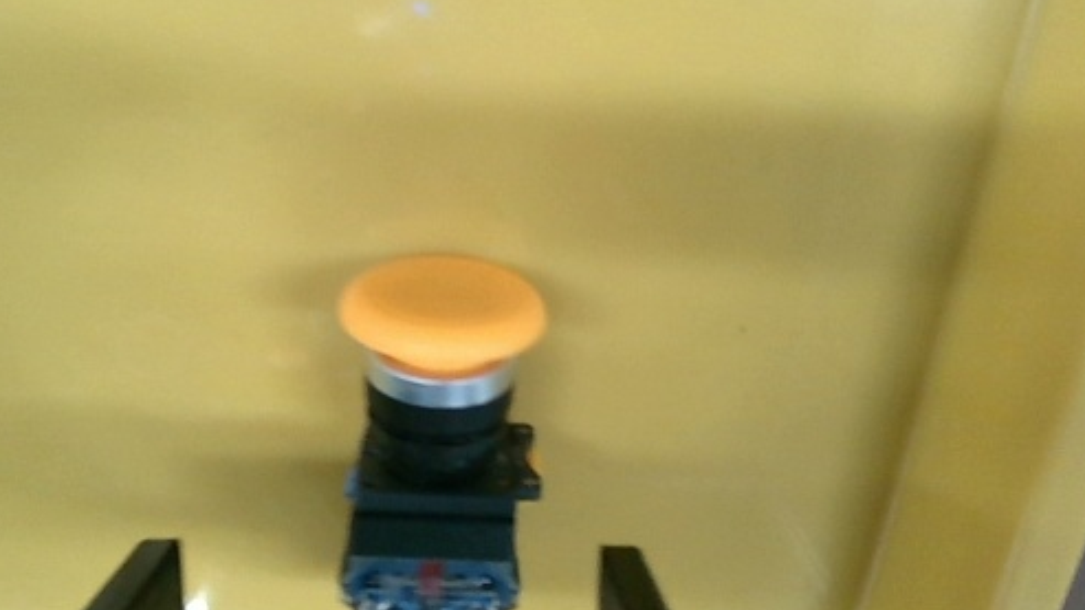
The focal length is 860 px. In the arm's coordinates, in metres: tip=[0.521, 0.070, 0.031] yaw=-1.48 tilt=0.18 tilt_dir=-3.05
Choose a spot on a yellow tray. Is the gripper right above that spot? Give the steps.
Yellow tray: pixel (744, 38)
Spot straight below the gripper: (399, 570)
Gap right in the picture ≈ 0.068 m
Gap up in the picture ≈ 0.099 m
Picture right, in the arm's axes = (cos(yaw), sin(yaw)) = (cos(-1.48), sin(-1.48)) = (0.091, -0.996)
Picture up, in the arm's axes = (-sin(yaw), cos(yaw)) = (0.996, 0.091)
Move = gap right × picture right + gap up × picture up = 0.068 × (0.091, -0.996) + 0.099 × (0.996, 0.091) = (0.105, -0.059) m
Goal = tip + move = (0.521, 0.070) + (0.105, -0.059) = (0.626, 0.011) m
Distance to move = √(0.105² + (-0.059)²) = 0.120 m
Lined up (within 0.02 m)? 0.120 ≥ 0.02, so no
